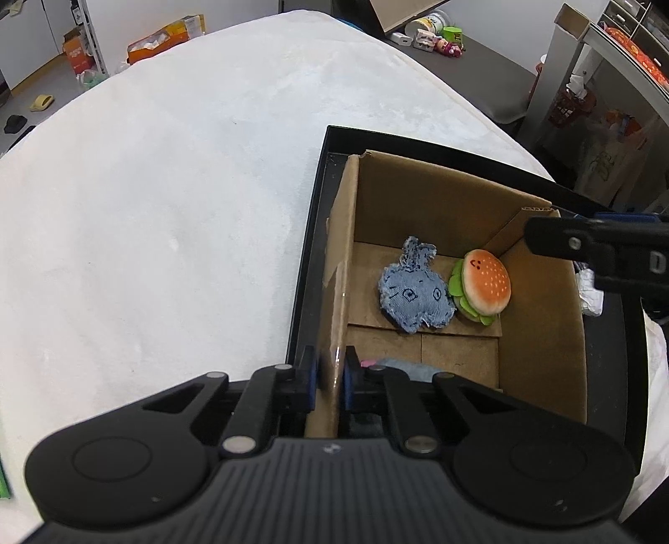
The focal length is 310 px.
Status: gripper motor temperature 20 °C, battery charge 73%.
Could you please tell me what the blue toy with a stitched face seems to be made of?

It seems to be made of frayed denim fabric.

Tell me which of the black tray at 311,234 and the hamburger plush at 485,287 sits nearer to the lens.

hamburger plush

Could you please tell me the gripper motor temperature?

20 °C

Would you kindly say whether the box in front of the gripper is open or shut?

Open at the top

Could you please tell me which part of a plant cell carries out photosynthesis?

The chloroplast

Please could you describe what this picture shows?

A black robotic gripper is at the edge of an open cardboard box holding a blue toy and a toy hamburger, with a black tray and a white-covered table around it.

